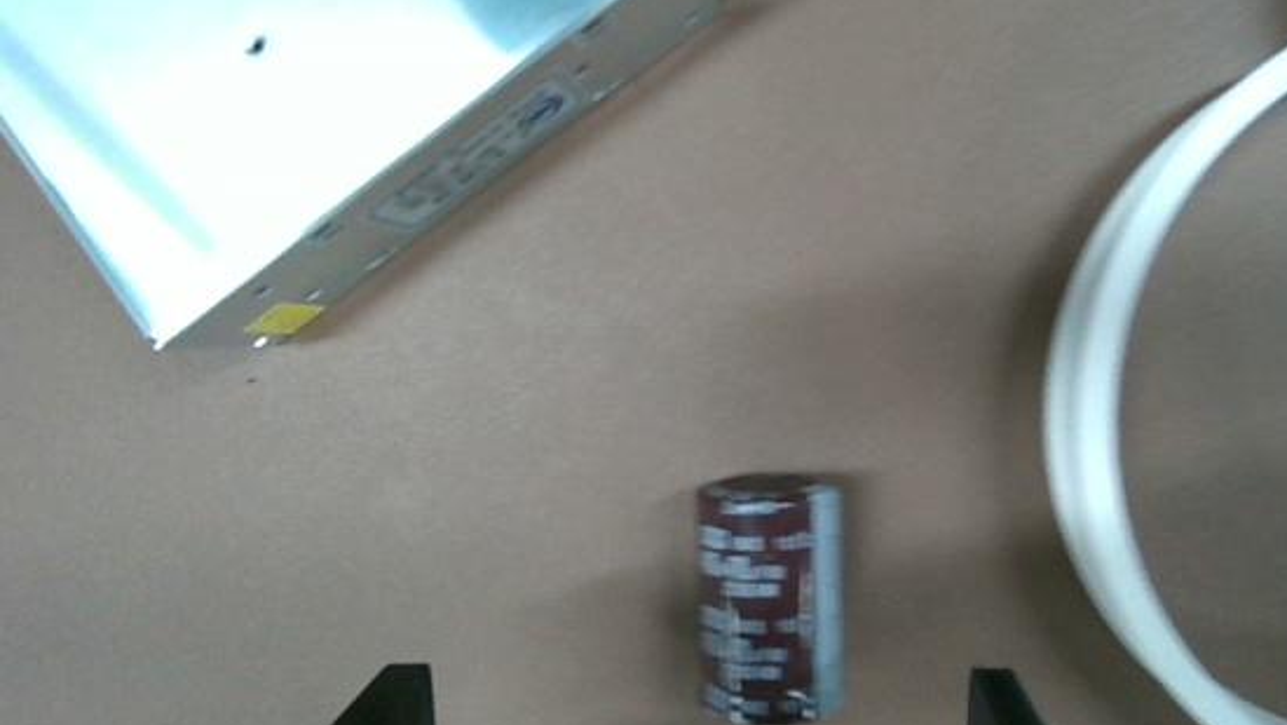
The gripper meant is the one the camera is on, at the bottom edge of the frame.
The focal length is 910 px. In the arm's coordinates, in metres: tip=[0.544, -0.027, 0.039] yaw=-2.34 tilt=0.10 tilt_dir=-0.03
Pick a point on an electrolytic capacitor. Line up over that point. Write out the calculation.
Electrolytic capacitor: pixel (767, 601)
Where the gripper would land: (712, 684)
Offset right in the picture ≈ 0.012 m
Offset up in the picture ≈ 0.017 m
Picture right, in the arm's axes = (cos(yaw), sin(yaw)) = (cos(-2.34), sin(-2.34)) = (-0.696, -0.718)
Picture up, in the arm's axes = (-sin(yaw), cos(yaw)) = (0.718, -0.696)
Move = offset right × picture right + offset up × picture up = 0.012 × (-0.696, -0.718) + 0.017 × (0.718, -0.696) = (0.004, -0.020) m
Goal = tip + move = (0.544, -0.027) + (0.004, -0.020) = (0.548, -0.047) m
Distance to move = √(0.004² + (-0.020)²) = 0.02040 m
Lined up to begin with (within 0.02 m)? 0.02040 ≥ 0.02, so no
